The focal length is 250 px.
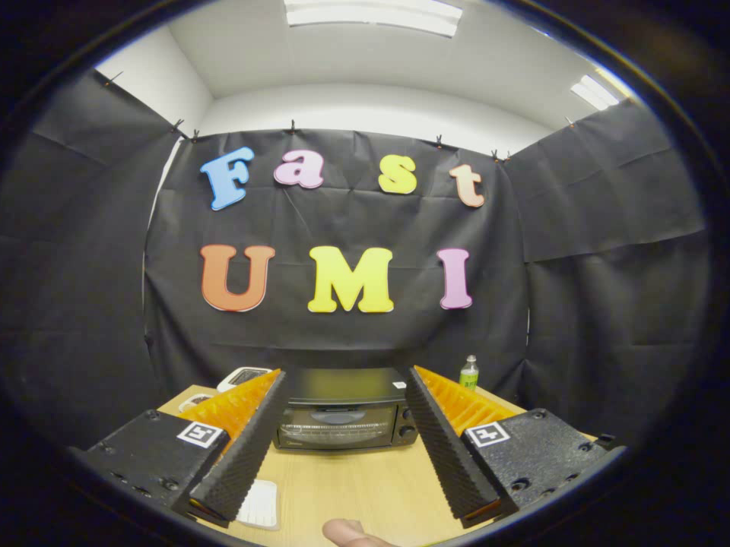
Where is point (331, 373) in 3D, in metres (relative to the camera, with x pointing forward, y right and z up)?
(0.628, -0.088, -0.314)

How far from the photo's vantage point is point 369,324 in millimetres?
993

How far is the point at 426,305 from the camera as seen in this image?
1.042 m

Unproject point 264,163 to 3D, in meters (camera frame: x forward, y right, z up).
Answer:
(1.065, -0.493, 0.642)

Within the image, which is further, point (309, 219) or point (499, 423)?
point (309, 219)

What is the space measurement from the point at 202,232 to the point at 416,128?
1392mm

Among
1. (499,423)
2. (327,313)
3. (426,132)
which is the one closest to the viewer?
(499,423)

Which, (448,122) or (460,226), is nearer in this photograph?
(460,226)

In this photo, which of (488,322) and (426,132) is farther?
(426,132)

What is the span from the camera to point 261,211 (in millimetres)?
1018

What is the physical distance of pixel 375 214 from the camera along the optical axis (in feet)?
3.670

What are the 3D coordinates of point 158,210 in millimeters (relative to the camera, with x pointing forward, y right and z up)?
(848, -976, 364)

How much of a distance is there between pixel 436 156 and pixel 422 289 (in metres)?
0.891

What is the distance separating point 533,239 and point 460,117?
3.850 ft

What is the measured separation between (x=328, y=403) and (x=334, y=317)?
55.5 centimetres

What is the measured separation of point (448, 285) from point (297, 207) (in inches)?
30.80

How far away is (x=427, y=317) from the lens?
3.378 ft

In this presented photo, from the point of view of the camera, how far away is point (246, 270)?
3.099 ft

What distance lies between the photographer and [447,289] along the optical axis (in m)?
1.065

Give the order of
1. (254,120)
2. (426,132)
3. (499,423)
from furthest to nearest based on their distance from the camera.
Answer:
(426,132) → (254,120) → (499,423)

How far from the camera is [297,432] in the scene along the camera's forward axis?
42.1 cm

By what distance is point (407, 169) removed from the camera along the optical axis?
119.8cm

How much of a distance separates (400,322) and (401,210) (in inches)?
23.45
